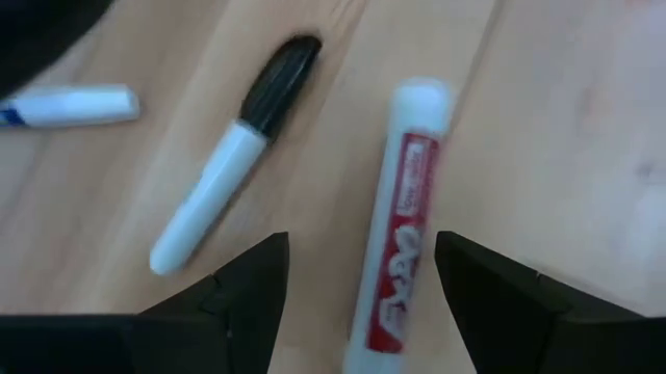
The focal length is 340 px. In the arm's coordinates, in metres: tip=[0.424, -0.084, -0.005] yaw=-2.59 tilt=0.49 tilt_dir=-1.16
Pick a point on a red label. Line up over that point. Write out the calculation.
Red label: pixel (401, 217)
Going straight down, the gripper lands at: (366, 248)
Error right in the picture ≈ 0.007 m
Error up in the picture ≈ 0.008 m
Picture right, in the arm's axes = (cos(yaw), sin(yaw)) = (cos(-2.59), sin(-2.59)) = (-0.852, -0.524)
Picture up, in the arm's axes = (-sin(yaw), cos(yaw)) = (0.524, -0.852)
Move = error right × picture right + error up × picture up = 0.007 × (-0.852, -0.524) + 0.008 × (0.524, -0.852) = (-0.002, -0.010) m
New position = tip + move = (0.424, -0.084) + (-0.002, -0.010) = (0.422, -0.094) m
Length of the move = √((-0.002)² + (-0.010)²) = 0.010 m
Lined up already (within 0.02 m)? 0.010 < 0.02, so yes
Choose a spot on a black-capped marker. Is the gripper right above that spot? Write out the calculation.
Black-capped marker: pixel (234, 170)
Going straight down, the gripper lands at: (366, 248)
Error right in the picture ≈ -0.040 m
Error up in the picture ≈ 0.022 m
Picture right, in the arm's axes = (cos(yaw), sin(yaw)) = (cos(-2.59), sin(-2.59)) = (-0.852, -0.524)
Picture up, in the arm's axes = (-sin(yaw), cos(yaw)) = (0.524, -0.852)
Move = error right × picture right + error up × picture up = -0.040 × (-0.852, -0.524) + 0.022 × (0.524, -0.852) = (0.046, 0.002) m
New position = tip + move = (0.424, -0.084) + (0.046, 0.002) = (0.470, -0.082) m
Length of the move = √(0.046² + 0.002²) = 0.046 m
Lined up (within 0.02 m)? 0.046 ≥ 0.02, so no
